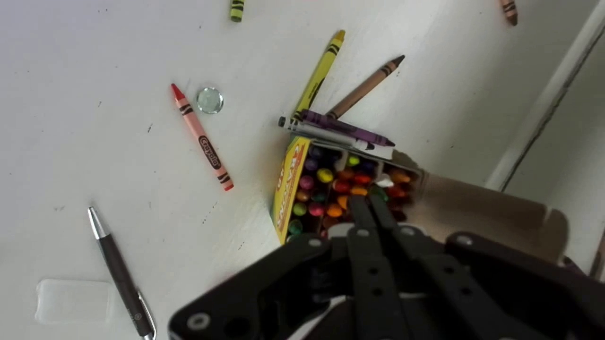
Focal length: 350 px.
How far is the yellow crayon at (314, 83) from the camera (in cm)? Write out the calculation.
True size ≈ 7.9 cm
Endpoints: (296, 119), (342, 30)
Apparent size = √((342 − 296)² + (119 − 30)²) = 100 px
Depth = focal length × true size / apparent size = 350 × 7.9 / 100 = 27.6 cm
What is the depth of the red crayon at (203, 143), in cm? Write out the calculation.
True size ≈ 9.1 cm
Endpoints: (171, 84), (229, 189)
Apparent size = √((229 − 171)² + (189 − 84)²) = 120 px
Depth = focal length × true size / apparent size = 350 × 9.1 / 120 = 26.5 cm
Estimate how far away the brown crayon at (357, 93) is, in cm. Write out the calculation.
True size ≈ 8.1 cm
Endpoints: (330, 117), (403, 55)
Apparent size = √((403 − 330)² + (117 − 55)²) = 96 px
Depth = focal length × true size / apparent size = 350 × 8.1 / 96 = 29.5 cm
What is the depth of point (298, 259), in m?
0.107
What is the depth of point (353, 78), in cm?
28.8
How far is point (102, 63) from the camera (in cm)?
25.0
